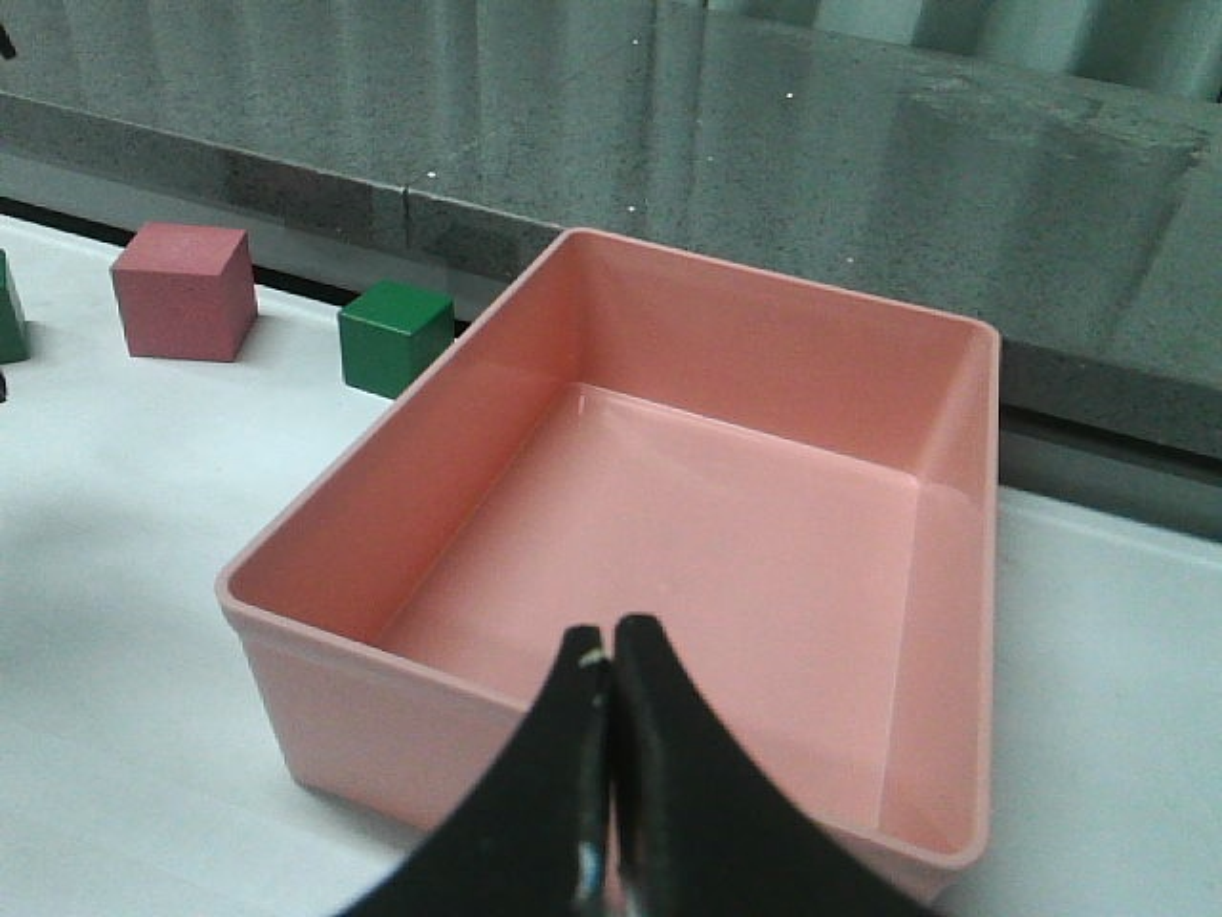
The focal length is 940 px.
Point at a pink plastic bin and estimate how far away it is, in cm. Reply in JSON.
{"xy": [739, 453], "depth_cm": 54.3}
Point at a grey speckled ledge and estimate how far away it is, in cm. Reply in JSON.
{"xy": [1037, 205], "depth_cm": 66.4}
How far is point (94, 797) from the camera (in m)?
0.346
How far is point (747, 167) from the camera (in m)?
0.666
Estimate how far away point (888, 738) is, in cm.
39.6
